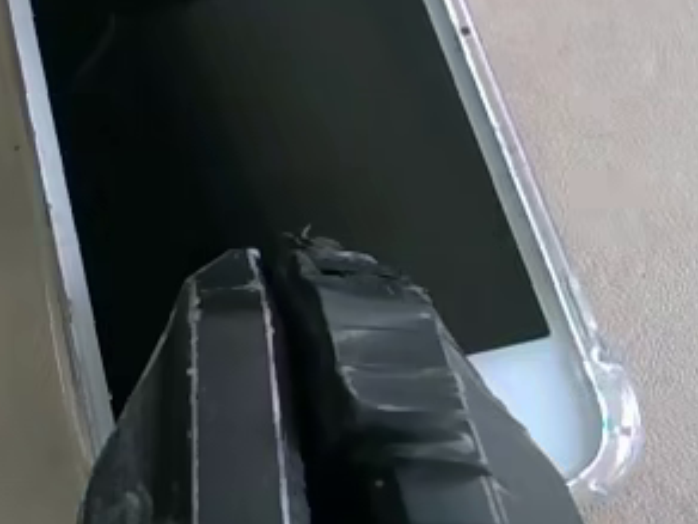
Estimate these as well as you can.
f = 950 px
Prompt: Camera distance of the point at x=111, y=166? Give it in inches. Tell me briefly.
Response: The point at x=111, y=166 appears at a camera distance of 4.3 inches.

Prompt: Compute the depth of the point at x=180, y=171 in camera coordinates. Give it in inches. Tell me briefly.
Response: The point at x=180, y=171 is at a depth of 4.4 inches.

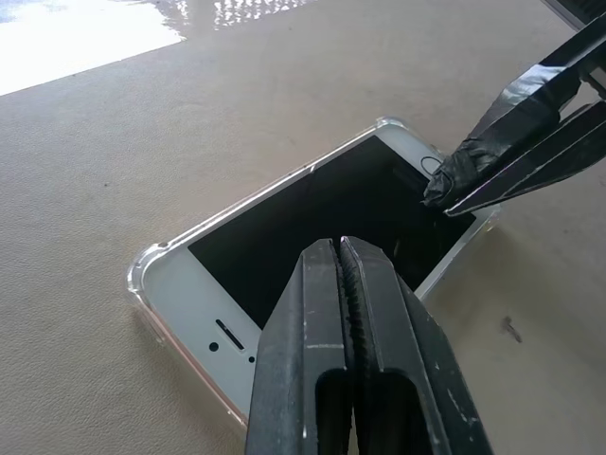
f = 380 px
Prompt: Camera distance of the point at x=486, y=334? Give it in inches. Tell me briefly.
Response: The point at x=486, y=334 appears at a camera distance of 4.8 inches.

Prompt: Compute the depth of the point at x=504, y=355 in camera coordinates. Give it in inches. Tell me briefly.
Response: The point at x=504, y=355 is at a depth of 4.6 inches.

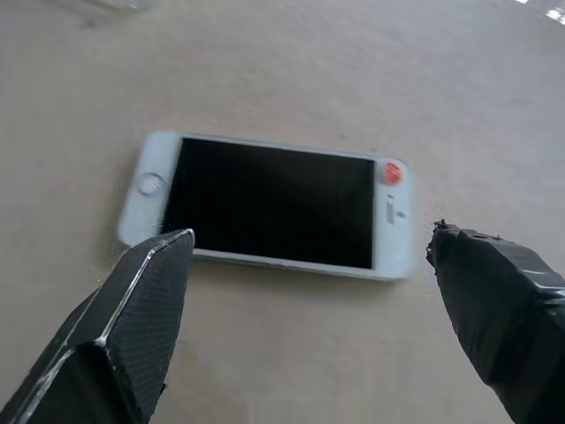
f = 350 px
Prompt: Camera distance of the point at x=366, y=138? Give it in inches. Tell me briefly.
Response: The point at x=366, y=138 appears at a camera distance of 6.6 inches.

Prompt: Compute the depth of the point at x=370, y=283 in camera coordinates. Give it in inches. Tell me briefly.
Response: The point at x=370, y=283 is at a depth of 5.4 inches.

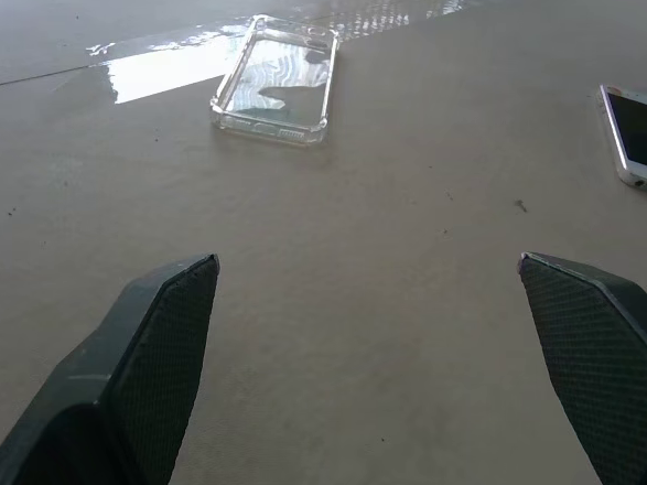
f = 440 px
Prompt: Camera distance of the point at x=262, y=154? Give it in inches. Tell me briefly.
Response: The point at x=262, y=154 appears at a camera distance of 8.1 inches.

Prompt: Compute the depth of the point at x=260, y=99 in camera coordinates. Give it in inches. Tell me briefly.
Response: The point at x=260, y=99 is at a depth of 8.9 inches.

